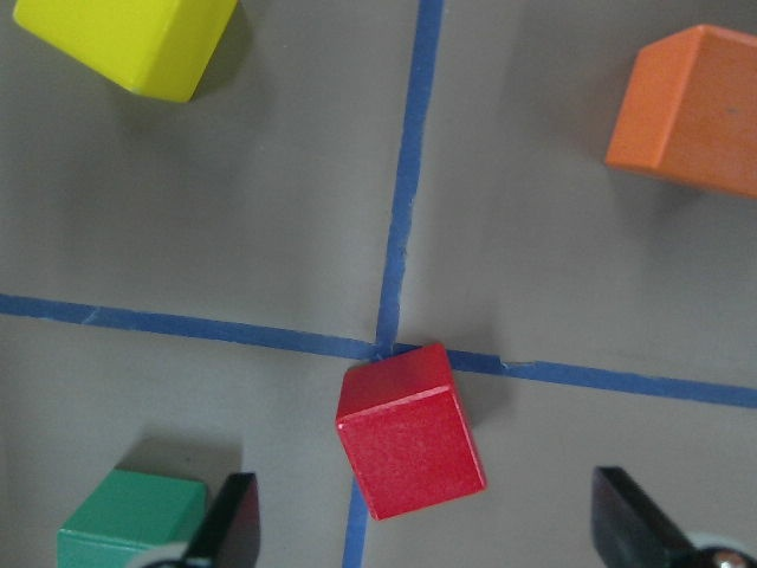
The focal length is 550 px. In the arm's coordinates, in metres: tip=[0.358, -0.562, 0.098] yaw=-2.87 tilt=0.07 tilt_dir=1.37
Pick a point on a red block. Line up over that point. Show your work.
Red block: pixel (403, 431)
Spot straight below the gripper: (416, 408)
Gap right in the image ≈ -0.005 m
Gap up in the image ≈ -0.009 m
Image right, in the arm's axes = (cos(yaw), sin(yaw)) = (cos(-2.87), sin(-2.87)) = (-0.963, -0.268)
Image up, in the arm's axes = (-sin(yaw), cos(yaw)) = (0.268, -0.963)
Move = gap right × image right + gap up × image up = -0.005 × (-0.963, -0.268) + (-0.009) × (0.268, -0.963) = (0.002, 0.010) m
Target = tip + move = (0.358, -0.562) + (0.002, 0.010) = (0.360, -0.552) m
Distance to move = √(0.002² + 0.010²) = 0.010 m
Already lined up (within 0.02 m)? 0.010 < 0.02, so yes
